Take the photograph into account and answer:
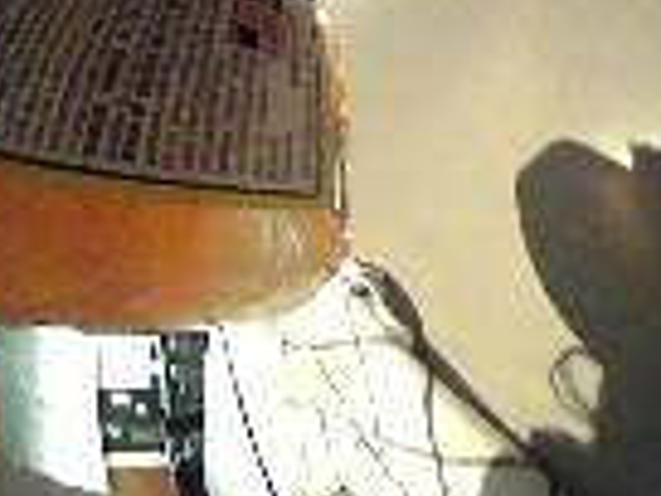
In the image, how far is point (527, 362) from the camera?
13.2 cm

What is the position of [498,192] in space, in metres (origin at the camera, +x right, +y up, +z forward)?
(0.074, 0.026, 0.152)

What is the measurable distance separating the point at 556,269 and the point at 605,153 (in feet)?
0.17

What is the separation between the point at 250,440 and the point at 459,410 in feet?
1.55

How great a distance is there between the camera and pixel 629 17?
0.308 feet

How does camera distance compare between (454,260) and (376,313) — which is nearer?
(454,260)

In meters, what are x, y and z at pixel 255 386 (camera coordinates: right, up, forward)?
(-0.108, -0.176, 0.495)

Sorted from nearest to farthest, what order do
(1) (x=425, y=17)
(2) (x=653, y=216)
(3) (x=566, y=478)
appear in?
(2) (x=653, y=216), (3) (x=566, y=478), (1) (x=425, y=17)

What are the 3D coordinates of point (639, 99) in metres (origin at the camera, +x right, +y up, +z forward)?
(0.105, 0.056, 0.091)

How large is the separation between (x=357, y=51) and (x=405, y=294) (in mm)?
230

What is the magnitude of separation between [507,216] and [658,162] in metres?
0.07

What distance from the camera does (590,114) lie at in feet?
0.36

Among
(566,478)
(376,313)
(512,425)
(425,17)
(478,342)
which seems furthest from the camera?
(425,17)

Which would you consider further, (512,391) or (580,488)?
(512,391)

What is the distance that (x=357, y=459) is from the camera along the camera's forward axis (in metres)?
0.24

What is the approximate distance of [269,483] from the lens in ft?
1.52

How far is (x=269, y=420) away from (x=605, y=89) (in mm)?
470

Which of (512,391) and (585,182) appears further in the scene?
(512,391)

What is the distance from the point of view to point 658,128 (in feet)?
0.28

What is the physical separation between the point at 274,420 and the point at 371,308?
29.1 cm

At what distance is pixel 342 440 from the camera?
26.2 centimetres

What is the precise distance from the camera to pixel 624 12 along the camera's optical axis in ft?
0.31

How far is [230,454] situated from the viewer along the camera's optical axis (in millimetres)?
674
